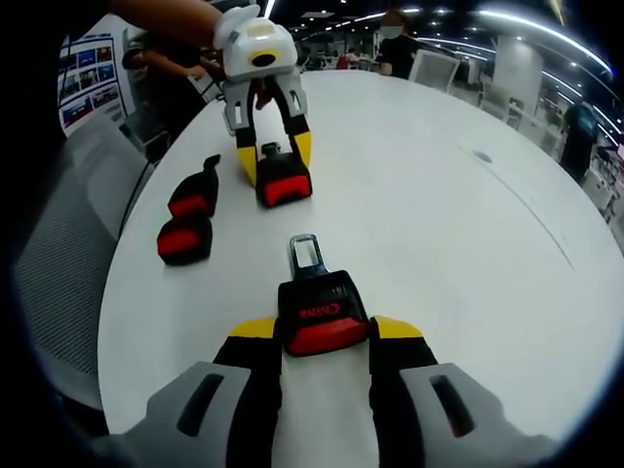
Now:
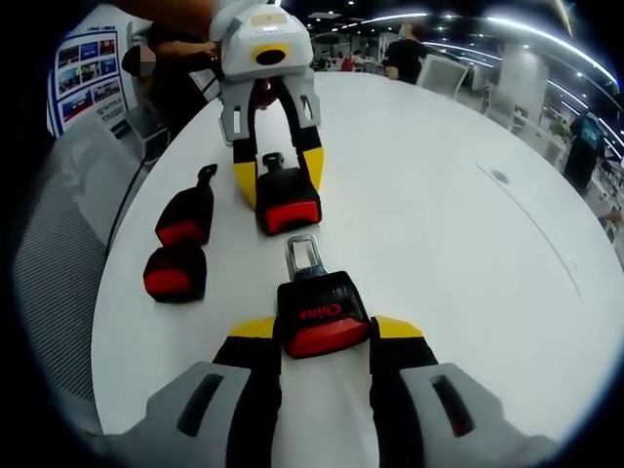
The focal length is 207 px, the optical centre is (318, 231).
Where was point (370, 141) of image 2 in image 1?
[361, 130]
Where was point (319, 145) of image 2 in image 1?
[307, 130]
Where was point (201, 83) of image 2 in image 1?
[200, 86]
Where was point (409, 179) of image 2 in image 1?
[396, 159]
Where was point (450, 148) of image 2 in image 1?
[438, 134]
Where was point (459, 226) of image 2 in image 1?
[443, 196]
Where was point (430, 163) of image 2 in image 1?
[417, 146]
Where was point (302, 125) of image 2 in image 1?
[292, 114]
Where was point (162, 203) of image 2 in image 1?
[170, 189]
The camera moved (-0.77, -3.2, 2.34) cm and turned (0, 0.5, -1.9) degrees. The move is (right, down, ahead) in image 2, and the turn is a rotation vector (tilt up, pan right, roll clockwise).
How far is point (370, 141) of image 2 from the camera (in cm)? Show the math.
Same point in image 1: (361, 130)
Lens distortion: too large to triangulate
Depth by eye ≈ 33.3 cm
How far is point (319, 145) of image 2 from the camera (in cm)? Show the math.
Same point in image 1: (307, 130)
Lens distortion: too large to triangulate
Depth by eye ≈ 19.8 cm
